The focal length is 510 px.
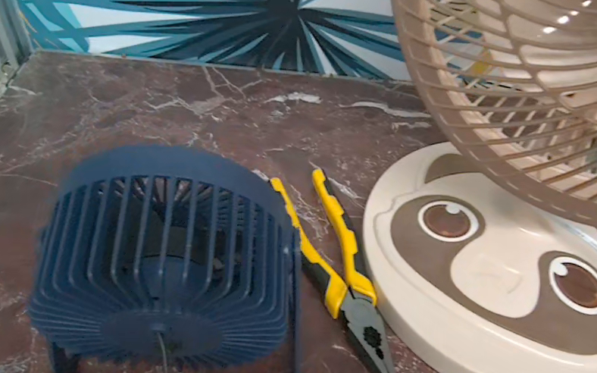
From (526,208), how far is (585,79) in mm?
157

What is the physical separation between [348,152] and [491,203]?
0.436 feet

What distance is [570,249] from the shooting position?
359 mm

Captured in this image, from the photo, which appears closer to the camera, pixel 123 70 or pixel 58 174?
pixel 58 174

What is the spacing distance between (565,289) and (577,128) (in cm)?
14.4

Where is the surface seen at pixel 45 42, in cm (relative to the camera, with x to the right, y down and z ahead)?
(-28.6, -15.1, 58.3)

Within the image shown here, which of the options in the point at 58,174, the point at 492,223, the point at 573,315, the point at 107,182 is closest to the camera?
the point at 107,182

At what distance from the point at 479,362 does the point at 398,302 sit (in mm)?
59

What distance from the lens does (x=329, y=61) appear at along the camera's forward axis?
567mm

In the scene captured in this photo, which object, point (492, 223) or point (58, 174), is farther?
point (58, 174)

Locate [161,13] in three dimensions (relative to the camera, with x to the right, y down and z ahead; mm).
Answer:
(-144, -169, 547)

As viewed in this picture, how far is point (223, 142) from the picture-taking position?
18.27 inches

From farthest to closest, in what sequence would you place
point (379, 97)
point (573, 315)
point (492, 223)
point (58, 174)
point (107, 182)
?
point (379, 97) → point (58, 174) → point (492, 223) → point (573, 315) → point (107, 182)

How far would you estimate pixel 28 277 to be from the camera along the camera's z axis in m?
0.357

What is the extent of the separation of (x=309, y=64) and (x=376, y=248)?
270 millimetres

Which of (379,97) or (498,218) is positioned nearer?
(498,218)

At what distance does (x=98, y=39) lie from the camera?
0.574m

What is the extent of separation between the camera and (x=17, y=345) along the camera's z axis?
1.052 ft

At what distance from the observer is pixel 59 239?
0.231 metres

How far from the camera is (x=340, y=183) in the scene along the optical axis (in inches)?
17.13

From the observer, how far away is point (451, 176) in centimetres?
41.0

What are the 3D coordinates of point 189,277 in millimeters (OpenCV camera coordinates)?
(-48, 38, 223)

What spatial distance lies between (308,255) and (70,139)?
246mm
